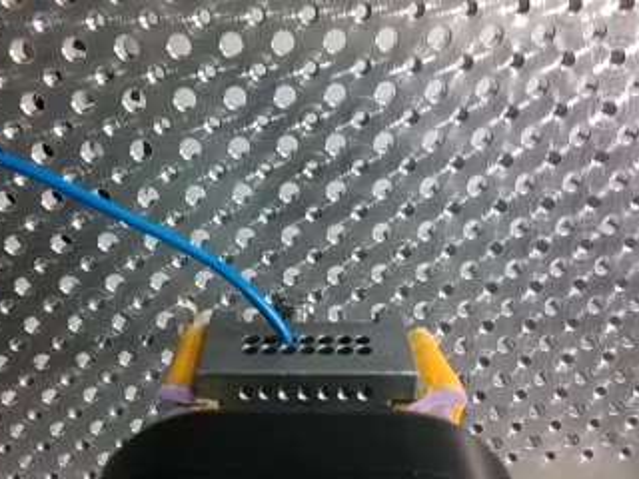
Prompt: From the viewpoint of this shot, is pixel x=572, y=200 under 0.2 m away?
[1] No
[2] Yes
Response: 1

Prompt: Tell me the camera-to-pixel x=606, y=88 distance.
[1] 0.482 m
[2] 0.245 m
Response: 2

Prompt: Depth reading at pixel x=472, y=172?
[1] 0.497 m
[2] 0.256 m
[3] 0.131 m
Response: 2

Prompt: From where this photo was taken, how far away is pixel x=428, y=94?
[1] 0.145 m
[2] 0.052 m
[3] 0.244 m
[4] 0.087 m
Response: 3

